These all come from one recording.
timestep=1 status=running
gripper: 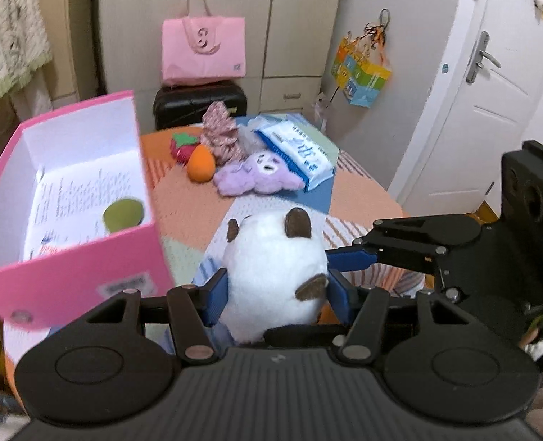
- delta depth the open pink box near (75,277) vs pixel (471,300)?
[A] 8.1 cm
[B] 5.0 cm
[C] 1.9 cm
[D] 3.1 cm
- B
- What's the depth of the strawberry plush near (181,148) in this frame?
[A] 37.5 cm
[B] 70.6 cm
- A
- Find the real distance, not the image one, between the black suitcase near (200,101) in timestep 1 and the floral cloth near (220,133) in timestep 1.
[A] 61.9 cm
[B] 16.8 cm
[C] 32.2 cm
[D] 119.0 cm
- A
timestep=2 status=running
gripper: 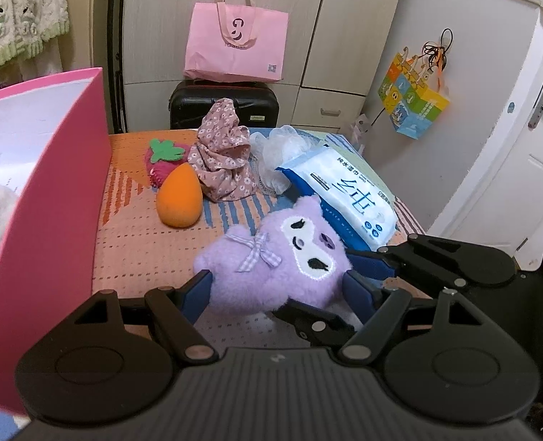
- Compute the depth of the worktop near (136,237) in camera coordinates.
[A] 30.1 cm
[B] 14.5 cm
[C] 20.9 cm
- C
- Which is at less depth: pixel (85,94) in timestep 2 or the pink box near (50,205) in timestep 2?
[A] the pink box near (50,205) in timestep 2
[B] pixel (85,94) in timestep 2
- A
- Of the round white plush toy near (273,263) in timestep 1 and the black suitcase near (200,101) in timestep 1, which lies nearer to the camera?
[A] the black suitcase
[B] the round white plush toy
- B
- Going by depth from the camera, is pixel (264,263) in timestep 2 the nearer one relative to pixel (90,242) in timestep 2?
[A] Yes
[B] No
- A
